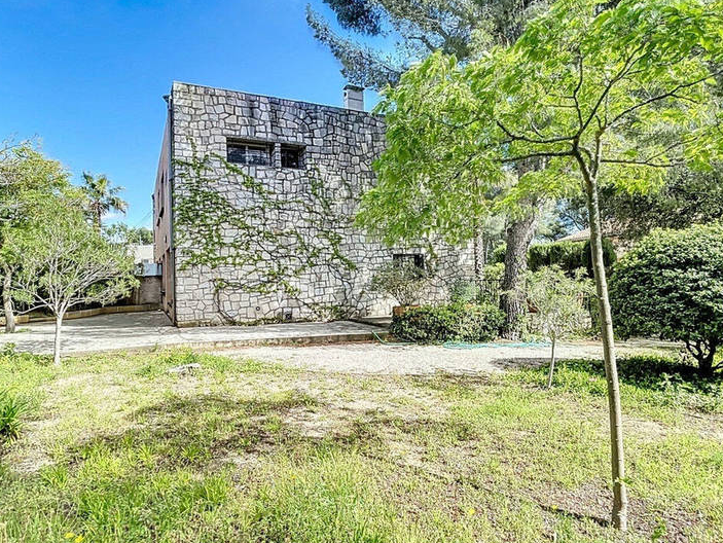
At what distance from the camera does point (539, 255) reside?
17.5 meters

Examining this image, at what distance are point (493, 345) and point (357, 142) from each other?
25.3ft

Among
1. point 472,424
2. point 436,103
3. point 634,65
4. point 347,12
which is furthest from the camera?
point 347,12

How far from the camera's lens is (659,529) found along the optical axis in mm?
2264

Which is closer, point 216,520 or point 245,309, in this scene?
point 216,520

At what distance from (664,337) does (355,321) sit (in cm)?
794

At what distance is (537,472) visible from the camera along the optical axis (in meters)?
2.92

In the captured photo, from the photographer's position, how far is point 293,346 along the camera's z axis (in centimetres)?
864

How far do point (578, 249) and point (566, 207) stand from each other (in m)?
3.87

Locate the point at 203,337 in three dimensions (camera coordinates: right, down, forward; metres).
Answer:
(-3.46, 1.46, 8.64)

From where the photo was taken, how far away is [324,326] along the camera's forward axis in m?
10.9

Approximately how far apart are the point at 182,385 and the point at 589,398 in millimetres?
5128

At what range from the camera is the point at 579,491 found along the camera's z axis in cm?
268

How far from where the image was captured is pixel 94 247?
248 inches

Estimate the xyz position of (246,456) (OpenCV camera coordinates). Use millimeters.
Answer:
(-935, 1504, 3220)

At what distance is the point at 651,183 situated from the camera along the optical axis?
3.04 m

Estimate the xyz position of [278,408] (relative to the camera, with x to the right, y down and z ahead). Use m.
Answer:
(-0.93, 1.53, 4.41)

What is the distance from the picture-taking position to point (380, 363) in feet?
22.5

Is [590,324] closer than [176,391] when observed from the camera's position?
No

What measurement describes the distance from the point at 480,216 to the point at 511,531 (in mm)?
2174

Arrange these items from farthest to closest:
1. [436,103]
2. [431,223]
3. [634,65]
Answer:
[431,223] → [436,103] → [634,65]

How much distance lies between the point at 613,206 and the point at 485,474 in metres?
11.6

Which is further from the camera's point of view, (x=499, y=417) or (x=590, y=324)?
(x=590, y=324)
